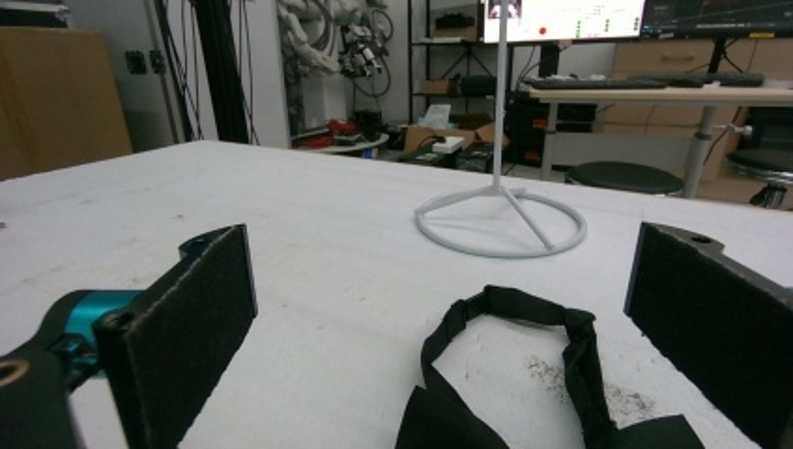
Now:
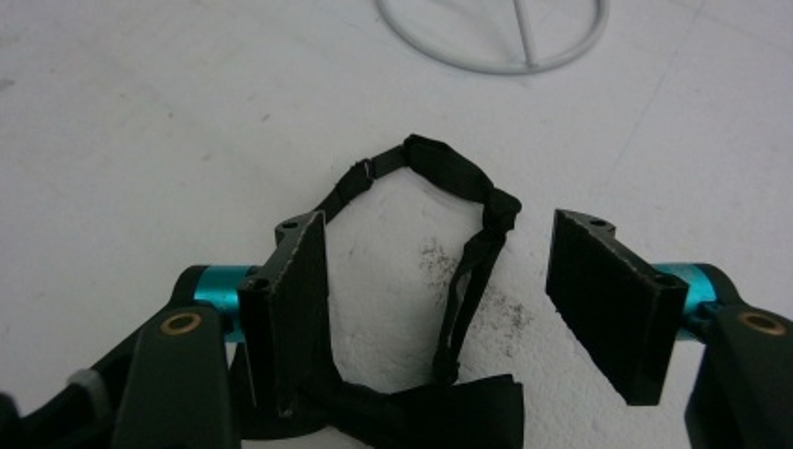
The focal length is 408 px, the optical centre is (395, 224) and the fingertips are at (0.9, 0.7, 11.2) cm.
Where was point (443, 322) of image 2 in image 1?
[576, 411]
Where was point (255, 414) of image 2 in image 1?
out of view
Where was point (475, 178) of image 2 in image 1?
[548, 307]
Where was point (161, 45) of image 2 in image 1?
[269, 268]
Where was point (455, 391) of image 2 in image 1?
[624, 434]
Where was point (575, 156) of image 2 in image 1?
[613, 292]
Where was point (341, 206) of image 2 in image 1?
[446, 343]
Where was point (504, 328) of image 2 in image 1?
[633, 412]
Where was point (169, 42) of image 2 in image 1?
[275, 266]
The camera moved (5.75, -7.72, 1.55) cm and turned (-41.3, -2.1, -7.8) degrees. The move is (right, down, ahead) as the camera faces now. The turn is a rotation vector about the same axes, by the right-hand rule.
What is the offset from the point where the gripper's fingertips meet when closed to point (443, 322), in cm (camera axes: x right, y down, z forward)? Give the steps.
Match in image 1: (576, 411)
Lens distortion: small
With the camera's turn undone = (576, 411) rotated by (41.3, 2.1, 7.8) degrees = (575, 126)
Parallax in y = 126 - 322 = -196 px
Pixels from centre = 126 - 224 = -98 px
Depth = (focal length · move down - pixels from centre · move ahead) / parallax = (408 · (-7.72) - (-98) · 1.55) / (-196) = (-3149.76 - (-151.9)) / (-196) = -2997.86 / (-196) = 15.3 cm
Right of the camera = (x - centre x) · depth / focal length = (443 - 395) · 15.3 / 408 = 1.8 cm
Down from the camera = (y - centre y) · depth / focal length = (322 - 224) · 15.3 / 408 = 3.7 cm
From the fingertips = (right, down, depth) - fingertips = (1.8, 3.7, 15.3) - (0.9, 0.7, 11.2) = (0.9, 3.0, 4.1) cm
Is that point where the fingertips would close? no
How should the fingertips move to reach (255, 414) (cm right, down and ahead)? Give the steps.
Match in image 1: out of view, so can't triangulate
Depth by eye ≈ 11.7 cm
Right of the camera = (x - centre x) · depth / focal length = (255 - 395) · 11.7 / 408 = -4.0 cm
Down from the camera = (y - centre y) · depth / focal length = (414 - 224) · 11.7 / 408 = 5.4 cm
From the fingertips = (right, down, depth) - fingertips = (-4.0, 5.4, 11.7) - (0.9, 0.7, 11.2) = (-4.9, 4.7, 0.5) cm
Is that point where the fingertips would close? no
